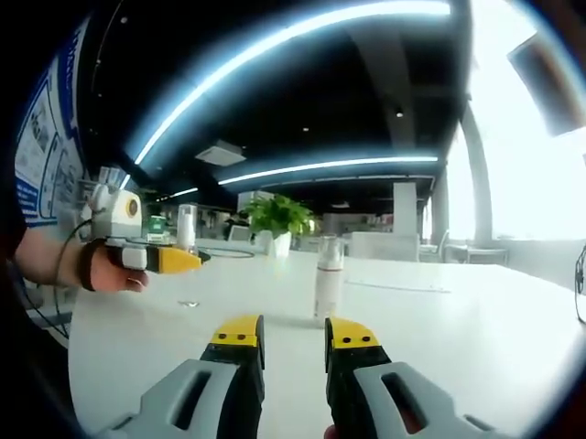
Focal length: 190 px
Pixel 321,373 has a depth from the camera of 0.14 metres.
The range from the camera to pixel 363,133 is 2.98 metres.
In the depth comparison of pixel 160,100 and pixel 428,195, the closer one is pixel 160,100.
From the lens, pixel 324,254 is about 0.25 metres away.
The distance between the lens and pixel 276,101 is 2.42 metres.
